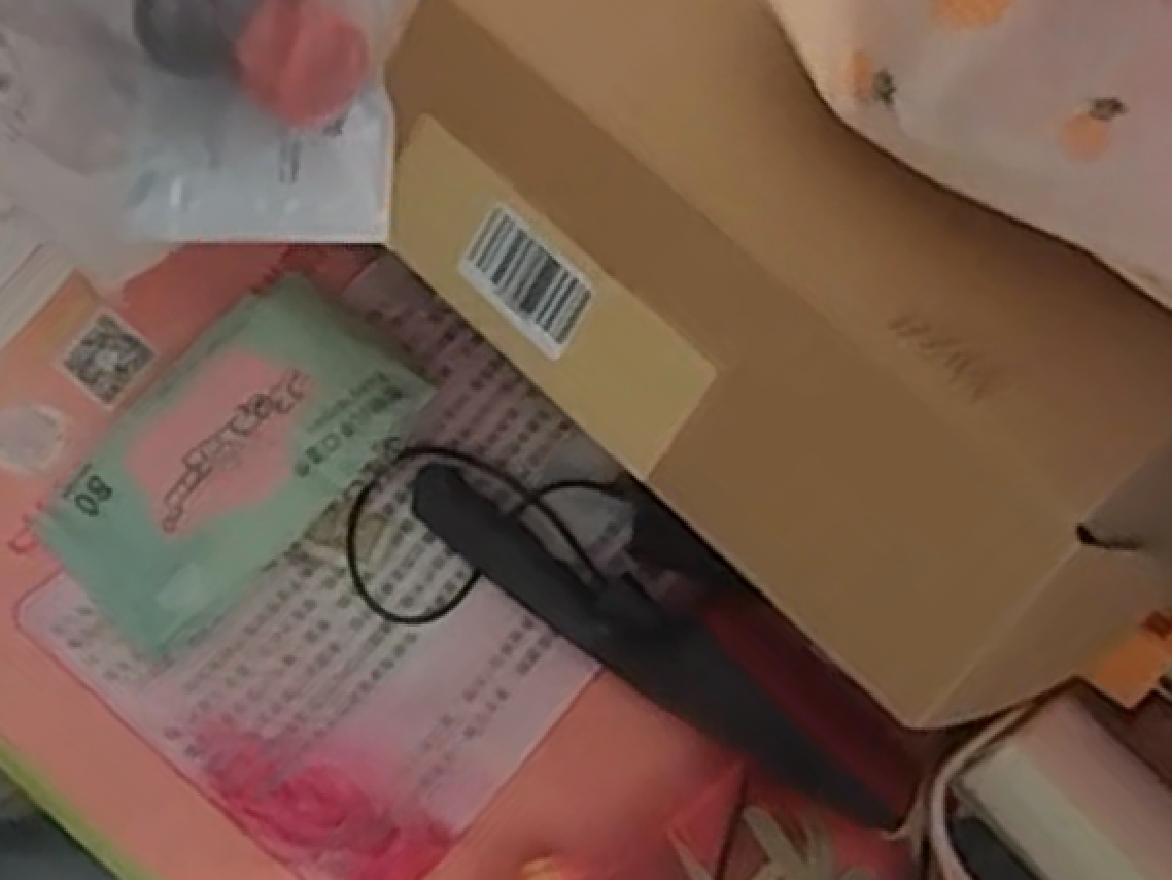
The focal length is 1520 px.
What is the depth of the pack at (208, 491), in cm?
65.4
